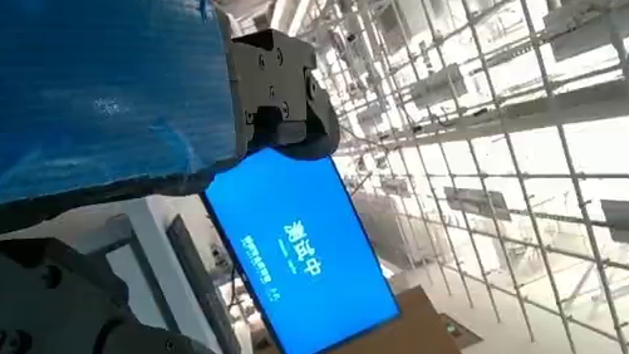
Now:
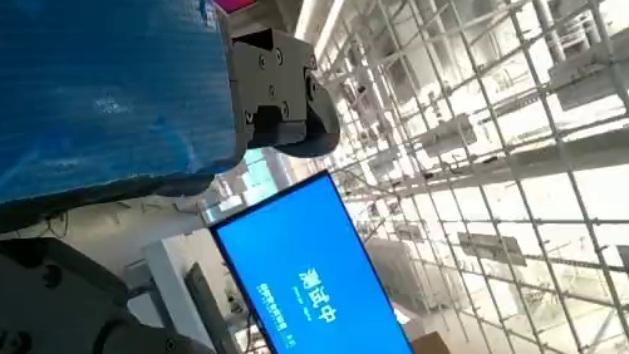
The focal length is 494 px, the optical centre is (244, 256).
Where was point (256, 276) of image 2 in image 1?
[241, 229]
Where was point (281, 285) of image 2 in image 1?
[266, 237]
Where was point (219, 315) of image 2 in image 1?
[203, 270]
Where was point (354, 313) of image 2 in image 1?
[340, 267]
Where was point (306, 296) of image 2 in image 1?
[291, 249]
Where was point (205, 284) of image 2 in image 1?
[187, 236]
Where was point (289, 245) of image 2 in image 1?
[274, 197]
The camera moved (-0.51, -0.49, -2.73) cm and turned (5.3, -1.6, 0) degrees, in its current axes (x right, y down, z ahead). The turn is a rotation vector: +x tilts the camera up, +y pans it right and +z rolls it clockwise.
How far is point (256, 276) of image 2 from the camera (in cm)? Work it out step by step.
Match in image 1: (241, 229)
Lens distortion: small
Without the rotation = (241, 229) rotated by (-5.3, 1.6, 0) degrees = (255, 275)
Shift in x = 255 - 256 = -1 px, too small to triangulate
Depth ≈ 124.3 cm
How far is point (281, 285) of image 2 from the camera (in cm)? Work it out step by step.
Match in image 1: (266, 237)
Lens distortion: small
Without the rotation = (266, 237) rotated by (-5.3, 1.6, 0) degrees = (280, 283)
Shift in y = 283 - 285 = -2 px, too small to triangulate
Depth ≈ 124.2 cm
